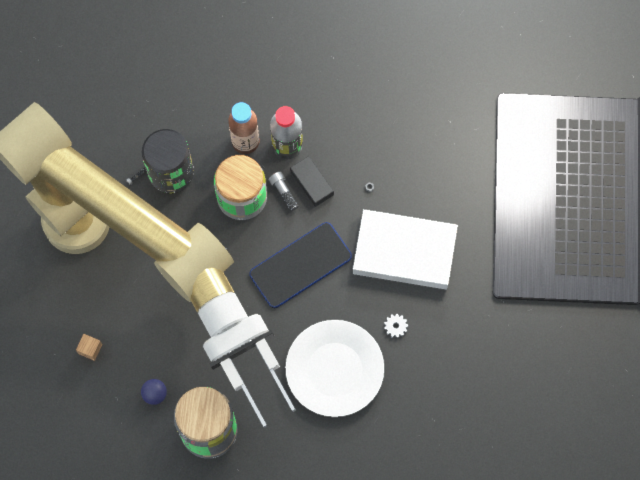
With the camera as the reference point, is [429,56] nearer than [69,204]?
No

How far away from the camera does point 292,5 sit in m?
2.935

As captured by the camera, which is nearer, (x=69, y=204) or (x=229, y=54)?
(x=69, y=204)

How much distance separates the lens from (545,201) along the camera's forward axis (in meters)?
2.824

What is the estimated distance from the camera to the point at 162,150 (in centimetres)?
274.9

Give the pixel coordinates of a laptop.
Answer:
[567,199]

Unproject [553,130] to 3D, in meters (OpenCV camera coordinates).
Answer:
(0.380, -0.178, 2.857)

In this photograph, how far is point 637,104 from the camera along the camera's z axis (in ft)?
9.412

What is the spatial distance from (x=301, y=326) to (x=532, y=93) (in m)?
0.546

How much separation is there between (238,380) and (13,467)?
1.337 ft

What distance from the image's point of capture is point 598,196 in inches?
111.21

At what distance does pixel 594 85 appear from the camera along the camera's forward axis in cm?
289.1

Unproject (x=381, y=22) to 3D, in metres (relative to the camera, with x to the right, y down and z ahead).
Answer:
(0.102, -0.362, 2.925)

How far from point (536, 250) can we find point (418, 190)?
21.4 cm

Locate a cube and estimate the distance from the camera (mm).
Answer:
(89,347), 2745 mm

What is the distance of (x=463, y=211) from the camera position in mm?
2833

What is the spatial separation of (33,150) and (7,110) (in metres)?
0.402

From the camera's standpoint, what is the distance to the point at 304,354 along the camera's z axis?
2759mm
